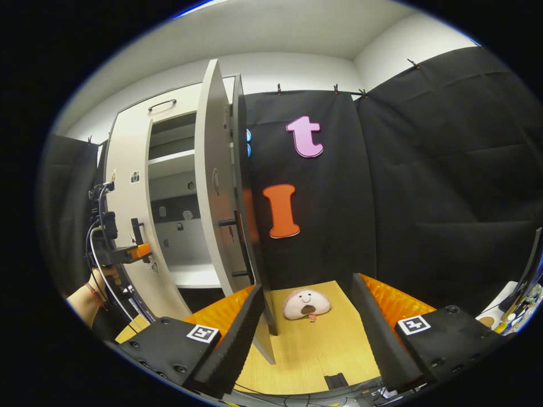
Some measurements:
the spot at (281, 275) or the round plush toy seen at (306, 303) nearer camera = The round plush toy seen at (306, 303)
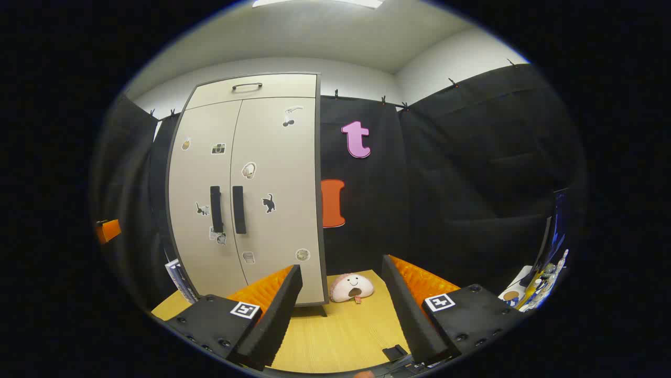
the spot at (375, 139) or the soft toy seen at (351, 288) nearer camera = The soft toy seen at (351, 288)
